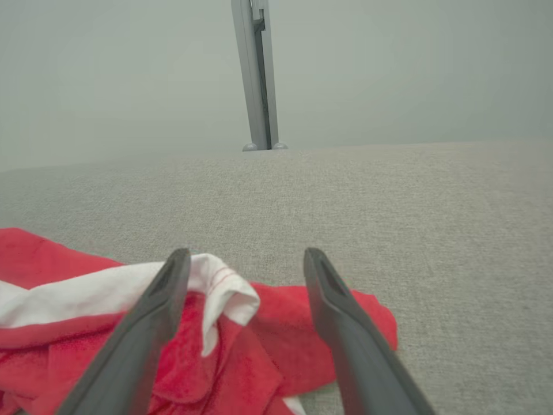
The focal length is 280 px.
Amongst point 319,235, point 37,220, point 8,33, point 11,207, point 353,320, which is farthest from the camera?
point 8,33

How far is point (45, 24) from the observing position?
59.8 centimetres

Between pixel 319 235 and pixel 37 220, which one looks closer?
pixel 319 235

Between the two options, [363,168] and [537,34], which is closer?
[363,168]

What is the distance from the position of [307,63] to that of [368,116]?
6.67 inches

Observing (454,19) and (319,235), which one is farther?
(454,19)

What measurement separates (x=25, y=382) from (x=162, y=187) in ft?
0.737

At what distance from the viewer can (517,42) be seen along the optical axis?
0.535m

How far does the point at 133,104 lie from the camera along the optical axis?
2.258 feet

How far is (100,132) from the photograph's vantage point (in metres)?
0.741

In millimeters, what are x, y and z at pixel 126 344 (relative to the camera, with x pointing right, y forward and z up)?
(-35, 60, -32)

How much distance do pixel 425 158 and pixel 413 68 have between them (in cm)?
34.8

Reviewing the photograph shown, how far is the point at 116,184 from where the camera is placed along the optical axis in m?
0.329

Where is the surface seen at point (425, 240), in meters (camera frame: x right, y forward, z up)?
(0.106, 0.215, -0.024)

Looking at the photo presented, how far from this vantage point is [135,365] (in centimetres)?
5.7

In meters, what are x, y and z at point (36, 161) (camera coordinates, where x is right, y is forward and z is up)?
(-0.757, 0.818, 0.149)

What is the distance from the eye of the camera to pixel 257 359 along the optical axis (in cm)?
11.1

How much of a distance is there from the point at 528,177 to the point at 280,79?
47.6cm

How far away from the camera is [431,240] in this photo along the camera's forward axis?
0.215m

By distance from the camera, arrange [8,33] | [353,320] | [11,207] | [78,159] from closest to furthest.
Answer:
[353,320] → [11,207] → [8,33] → [78,159]

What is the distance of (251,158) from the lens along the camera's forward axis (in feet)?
1.168

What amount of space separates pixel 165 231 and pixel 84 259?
8.8 centimetres

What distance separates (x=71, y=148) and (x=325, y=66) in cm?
72.5
